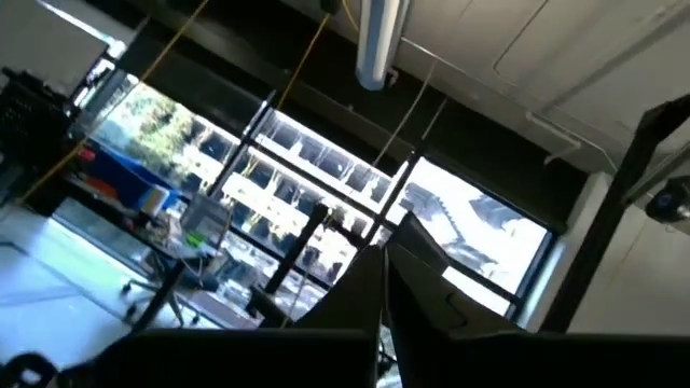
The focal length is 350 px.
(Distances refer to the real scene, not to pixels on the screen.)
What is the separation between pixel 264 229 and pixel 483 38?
255.6 centimetres

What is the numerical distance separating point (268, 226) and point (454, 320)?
3.577 meters

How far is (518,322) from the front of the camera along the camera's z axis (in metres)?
3.342

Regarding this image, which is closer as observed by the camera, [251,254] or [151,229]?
[151,229]

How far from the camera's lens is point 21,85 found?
1.969 m

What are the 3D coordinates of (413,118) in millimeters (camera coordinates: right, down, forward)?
(638, -778, 3404)

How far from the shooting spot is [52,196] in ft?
11.017

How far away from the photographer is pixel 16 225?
291.3 centimetres

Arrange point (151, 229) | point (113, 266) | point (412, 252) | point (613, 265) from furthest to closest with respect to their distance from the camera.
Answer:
1. point (113, 266)
2. point (613, 265)
3. point (151, 229)
4. point (412, 252)

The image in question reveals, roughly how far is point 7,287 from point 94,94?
219.9cm

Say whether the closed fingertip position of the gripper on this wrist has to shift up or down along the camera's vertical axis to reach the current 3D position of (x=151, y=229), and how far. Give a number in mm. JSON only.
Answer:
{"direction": "down", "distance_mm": 164}

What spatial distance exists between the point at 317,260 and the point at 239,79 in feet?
6.663

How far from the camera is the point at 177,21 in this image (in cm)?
344.8

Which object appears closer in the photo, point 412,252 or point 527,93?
point 412,252

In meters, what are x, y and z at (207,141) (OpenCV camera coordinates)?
(-1.436, -0.573, 3.559)

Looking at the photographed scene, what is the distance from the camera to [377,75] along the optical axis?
241.1cm

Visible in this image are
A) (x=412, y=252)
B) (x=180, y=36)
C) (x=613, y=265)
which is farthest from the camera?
(x=180, y=36)

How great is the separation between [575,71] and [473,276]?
202.3 centimetres

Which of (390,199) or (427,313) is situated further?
(390,199)

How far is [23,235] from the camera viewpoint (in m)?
2.822

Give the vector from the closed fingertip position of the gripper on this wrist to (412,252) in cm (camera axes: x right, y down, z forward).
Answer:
(21.2, 17.1, 109.9)

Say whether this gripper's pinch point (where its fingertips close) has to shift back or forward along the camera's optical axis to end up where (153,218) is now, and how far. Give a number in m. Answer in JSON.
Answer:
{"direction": "forward", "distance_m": 2.048}

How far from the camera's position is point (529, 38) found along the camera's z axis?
232.6 centimetres

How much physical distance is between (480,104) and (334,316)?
3530mm

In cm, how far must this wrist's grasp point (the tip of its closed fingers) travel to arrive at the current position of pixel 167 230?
231.5

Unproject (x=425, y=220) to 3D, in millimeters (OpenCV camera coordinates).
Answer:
(778, 228, 3519)

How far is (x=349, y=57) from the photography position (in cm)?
337.9
